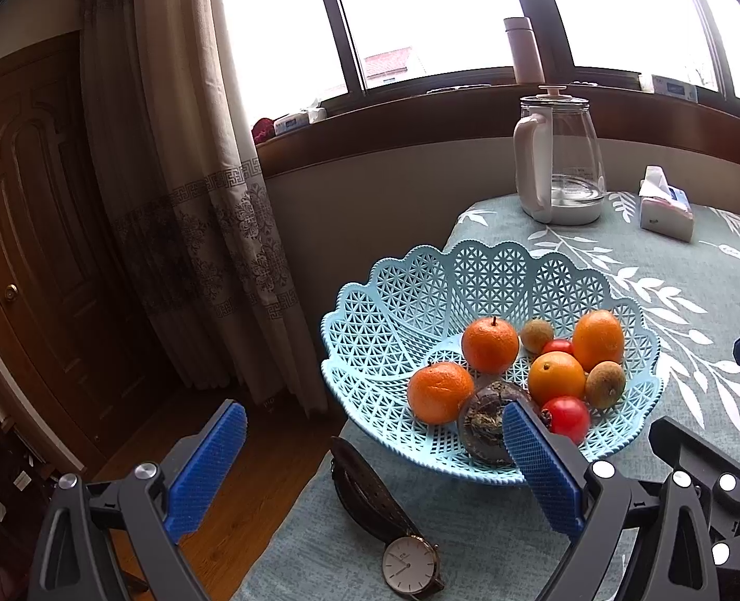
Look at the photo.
Taking pixel <608, 149> as the closer one, how much farther is pixel <249, 535>? Answer: 263 mm
Taking pixel <592, 158> as the closer one, how much farther is pixel <288, 141>? Answer: 432 mm
Taking pixel <469, 330> as the closer one, how much farther is pixel <420, 139>? Answer: 447 mm
Give me the direct distance from pixel <249, 535> to pixel <592, 158>. Answer: 1228 mm
Is pixel <352, 136> less than 300 mm out from the lens? Reply YES or NO. Answer: NO
Distance of pixel <420, 139> relative to pixel <469, 330>? Answer: 591 mm
What's the straight distance from pixel <352, 136> over to pixel <288, 141>? Answer: 199 mm
